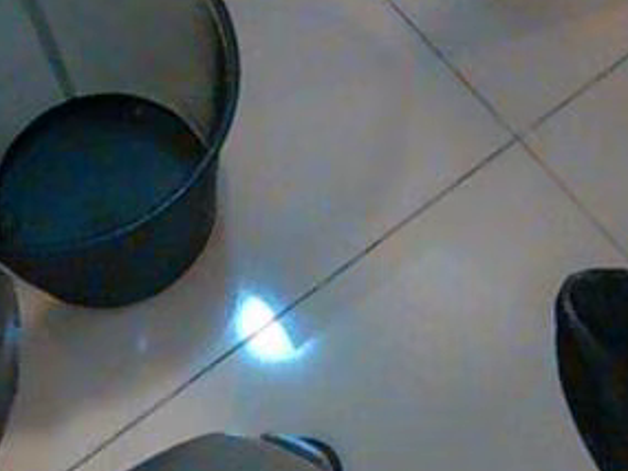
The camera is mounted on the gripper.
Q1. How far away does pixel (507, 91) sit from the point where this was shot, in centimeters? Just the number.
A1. 83.8

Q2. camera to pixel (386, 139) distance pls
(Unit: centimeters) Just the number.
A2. 81.7

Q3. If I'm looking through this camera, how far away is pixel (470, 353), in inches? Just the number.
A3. 30.1

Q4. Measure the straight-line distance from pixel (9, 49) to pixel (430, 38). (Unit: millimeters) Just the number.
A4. 383

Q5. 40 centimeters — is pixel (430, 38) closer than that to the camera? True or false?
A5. False.

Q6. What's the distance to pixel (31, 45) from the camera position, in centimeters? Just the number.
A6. 71.9

